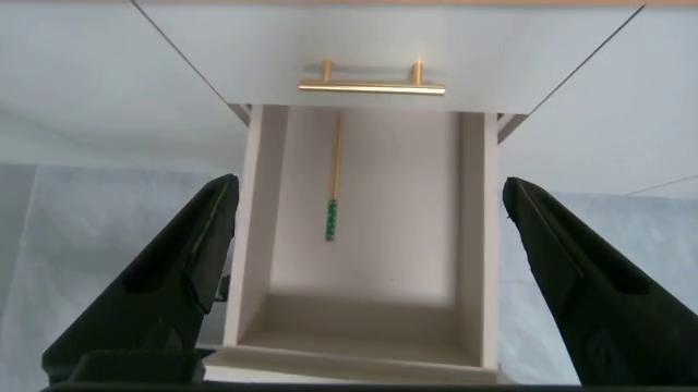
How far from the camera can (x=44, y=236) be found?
3.379 feet

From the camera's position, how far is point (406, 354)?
475 millimetres

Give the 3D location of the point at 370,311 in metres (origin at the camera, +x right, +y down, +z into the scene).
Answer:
(0.037, 0.187, 0.565)

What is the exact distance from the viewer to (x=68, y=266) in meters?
1.019

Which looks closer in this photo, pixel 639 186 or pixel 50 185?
pixel 639 186

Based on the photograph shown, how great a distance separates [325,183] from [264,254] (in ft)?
0.490

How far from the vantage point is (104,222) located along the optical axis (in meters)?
1.026

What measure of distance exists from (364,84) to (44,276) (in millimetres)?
1171

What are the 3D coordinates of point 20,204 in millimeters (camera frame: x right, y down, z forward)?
(-936, 29, 1014)

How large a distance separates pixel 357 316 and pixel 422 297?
108 millimetres

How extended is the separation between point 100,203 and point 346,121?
84.7 cm

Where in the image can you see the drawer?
[253,218]

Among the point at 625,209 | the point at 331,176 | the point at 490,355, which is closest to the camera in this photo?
the point at 490,355

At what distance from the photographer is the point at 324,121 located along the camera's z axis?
1.990 feet

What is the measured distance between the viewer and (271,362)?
1.436 ft

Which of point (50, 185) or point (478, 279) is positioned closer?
point (478, 279)

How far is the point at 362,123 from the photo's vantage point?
23.64 inches

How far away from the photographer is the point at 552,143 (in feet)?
1.669
